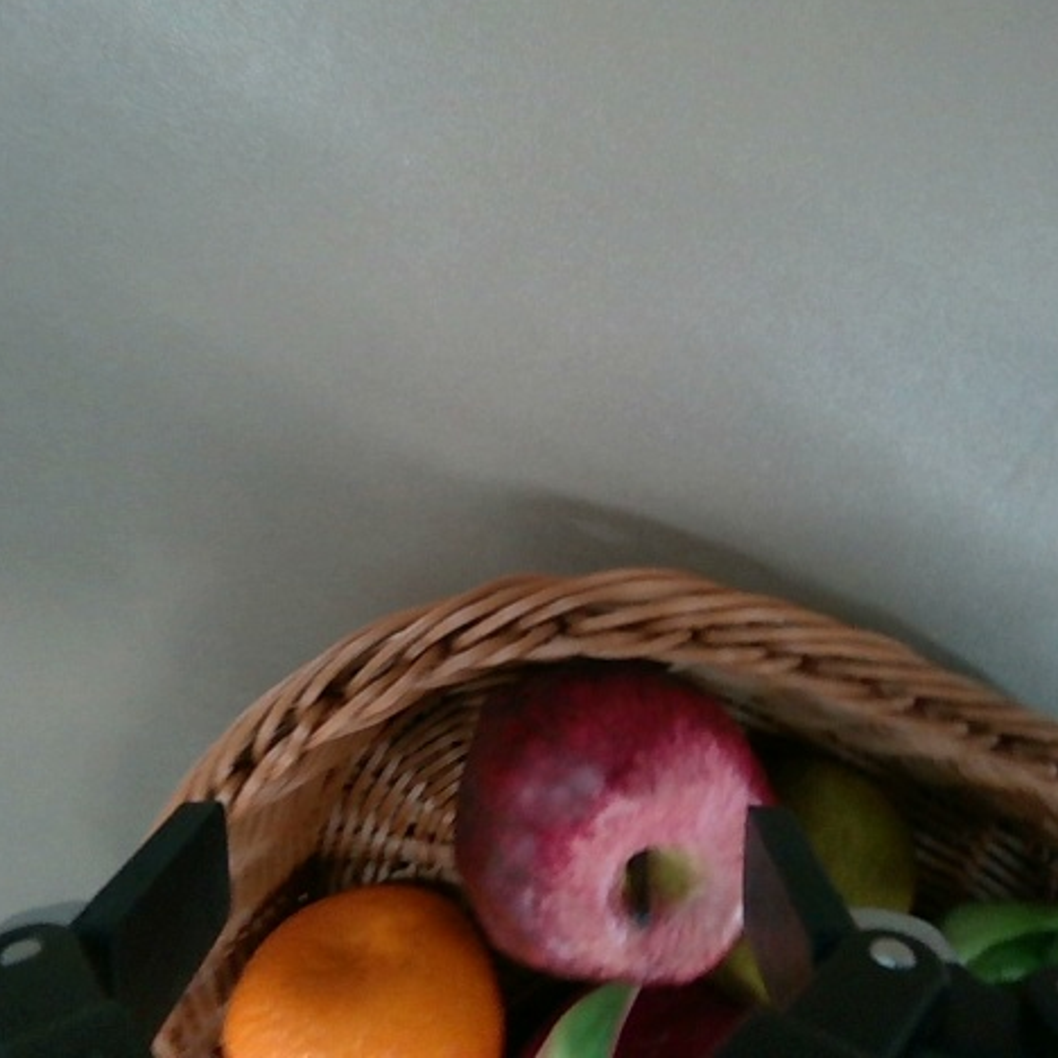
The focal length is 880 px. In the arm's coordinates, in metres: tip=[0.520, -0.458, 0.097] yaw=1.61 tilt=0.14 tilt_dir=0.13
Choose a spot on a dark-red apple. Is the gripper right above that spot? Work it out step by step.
Dark-red apple: pixel (613, 821)
Spot straight below the gripper: (491, 786)
Error right in the image ≈ 0.026 m
Error up in the image ≈ -0.002 m
Image right, in the arm's axes = (cos(yaw), sin(yaw)) = (cos(1.61), sin(1.61)) = (-0.039, 0.999)
Image up, in the arm's axes = (-sin(yaw), cos(yaw)) = (-0.999, -0.039)
Move = error right × image right + error up × image up = 0.026 × (-0.039, 0.999) + (-0.002) × (-0.999, -0.039) = (0.001, 0.026) m
New position = tip + move = (0.520, -0.458) + (0.001, 0.026) = (0.521, -0.432) m
Length of the move = √(0.001² + 0.026²) = 0.026 m
Lined up (within 0.02 m)? 0.026 ≥ 0.02, so no
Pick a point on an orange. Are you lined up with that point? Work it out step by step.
Orange: pixel (365, 977)
Spot straight below the gripper: (491, 786)
Error right in the image ≈ -0.034 m
Error up in the image ≈ -0.062 m
Image right, in the arm's axes = (cos(yaw), sin(yaw)) = (cos(1.61), sin(1.61)) = (-0.039, 0.999)
Image up, in the arm's axes = (-sin(yaw), cos(yaw)) = (-0.999, -0.039)
Move = error right × image right + error up × image up = -0.034 × (-0.039, 0.999) + (-0.062) × (-0.999, -0.039) = (0.063, -0.032) m
New position = tip + move = (0.520, -0.458) + (0.063, -0.032) = (0.583, -0.490) m
Length of the move = √(0.063² + (-0.032)²) = 0.071 m
Lined up (within 0.02 m)? 0.071 ≥ 0.02, so no
